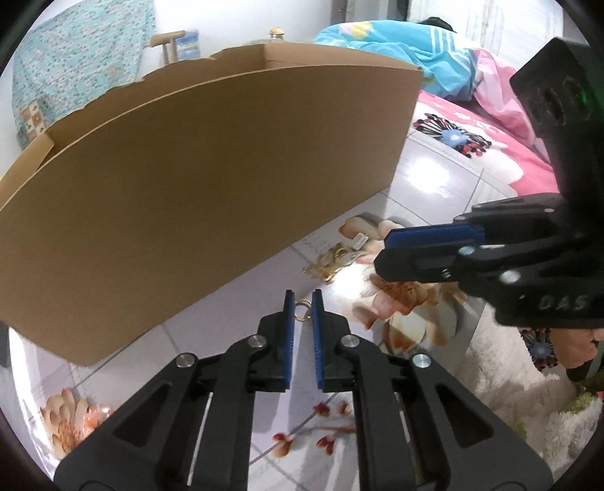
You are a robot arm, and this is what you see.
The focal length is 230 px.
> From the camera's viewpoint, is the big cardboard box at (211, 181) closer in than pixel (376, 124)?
yes
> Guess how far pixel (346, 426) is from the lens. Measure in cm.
around 8.7 centimeters
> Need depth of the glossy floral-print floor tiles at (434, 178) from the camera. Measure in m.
around 0.206 meters
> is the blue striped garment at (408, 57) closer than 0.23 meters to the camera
no
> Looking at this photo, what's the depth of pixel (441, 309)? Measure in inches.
around 5.0 inches
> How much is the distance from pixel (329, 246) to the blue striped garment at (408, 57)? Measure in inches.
around 24.7 inches
